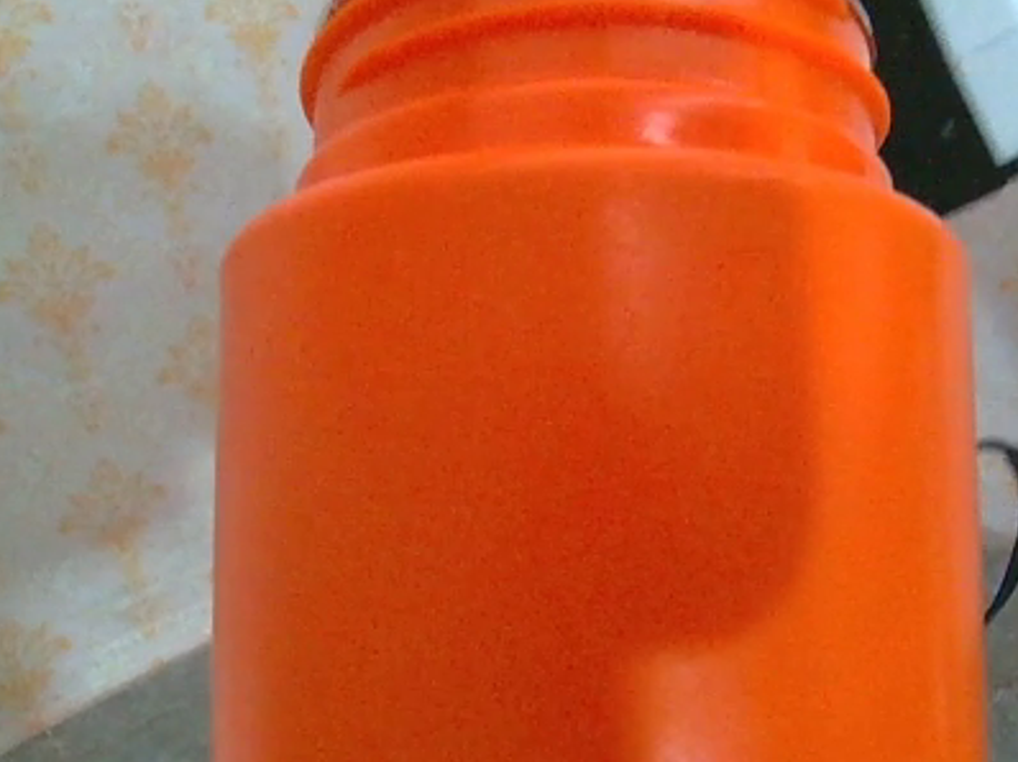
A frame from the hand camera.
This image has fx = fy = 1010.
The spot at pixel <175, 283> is 20.8 centimetres above the table.
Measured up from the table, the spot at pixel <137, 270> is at 21.9 centimetres.
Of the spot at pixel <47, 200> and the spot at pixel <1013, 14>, the spot at pixel <1013, 14> is higher.
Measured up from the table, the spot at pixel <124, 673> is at 0.0 centimetres.
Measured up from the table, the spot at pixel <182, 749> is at 0.0 centimetres.
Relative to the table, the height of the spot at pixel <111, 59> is 32.4 centimetres.
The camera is 30.1 centimetres above the table.
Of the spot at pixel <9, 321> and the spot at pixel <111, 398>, the spot at pixel <9, 321> is higher.
